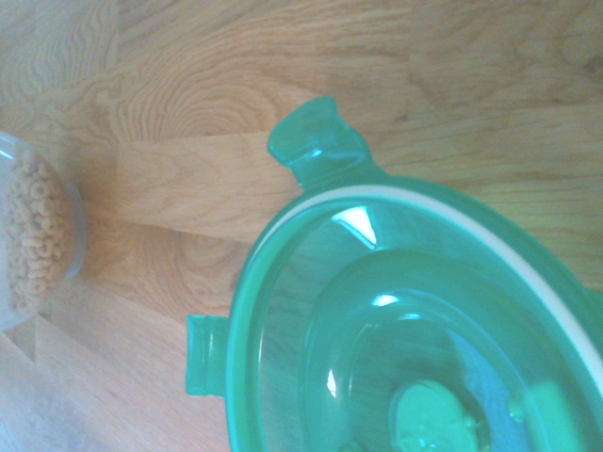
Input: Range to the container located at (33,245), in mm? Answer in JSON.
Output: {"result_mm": 389}
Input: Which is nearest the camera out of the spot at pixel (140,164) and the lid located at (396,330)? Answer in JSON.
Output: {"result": "lid located at (396,330)"}
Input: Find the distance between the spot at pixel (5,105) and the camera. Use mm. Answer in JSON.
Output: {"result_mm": 612}
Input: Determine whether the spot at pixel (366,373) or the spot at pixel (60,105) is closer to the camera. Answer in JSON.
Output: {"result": "spot at pixel (366,373)"}
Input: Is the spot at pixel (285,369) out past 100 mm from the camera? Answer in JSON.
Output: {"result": true}
